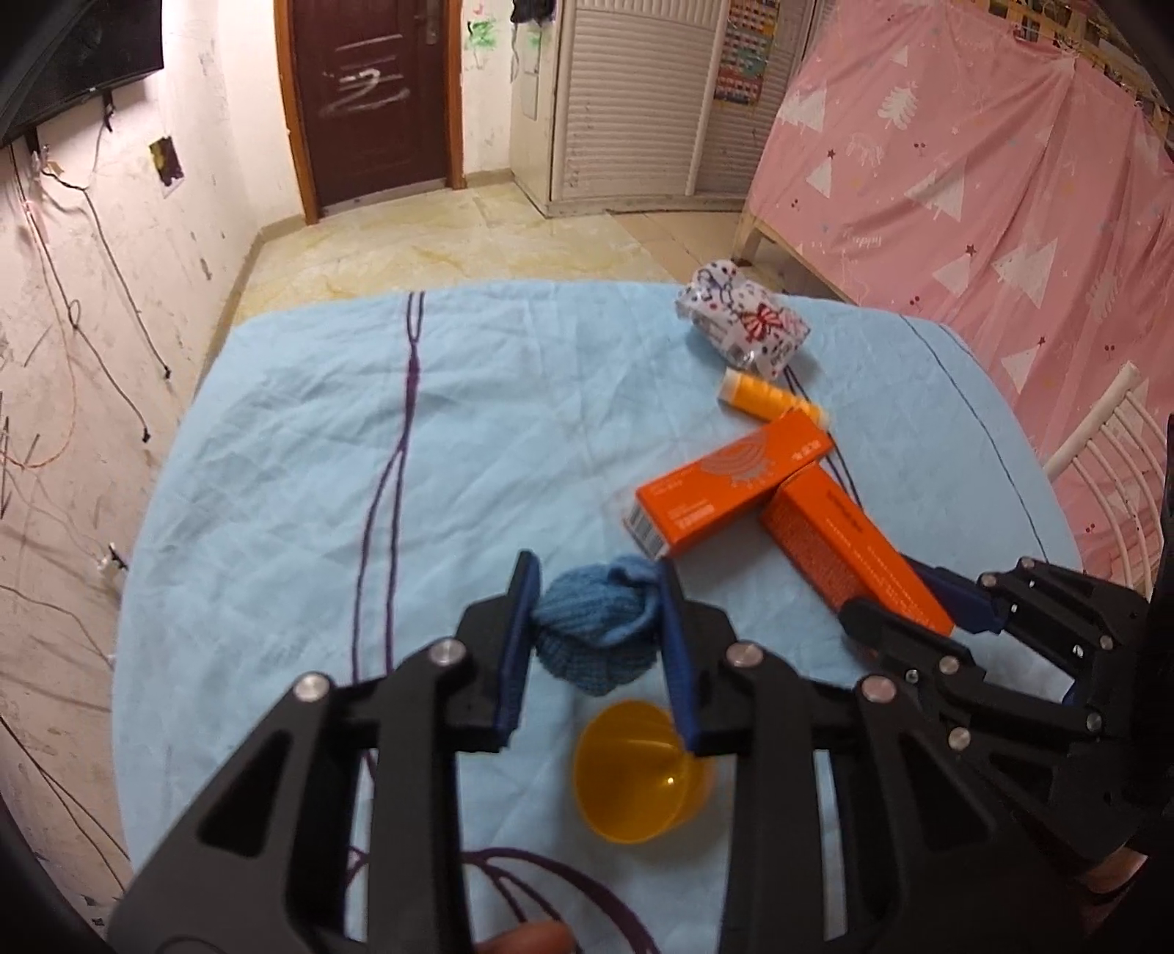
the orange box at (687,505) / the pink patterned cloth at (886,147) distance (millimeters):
1600
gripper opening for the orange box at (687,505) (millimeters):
25
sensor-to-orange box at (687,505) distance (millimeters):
151
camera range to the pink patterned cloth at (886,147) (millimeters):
954
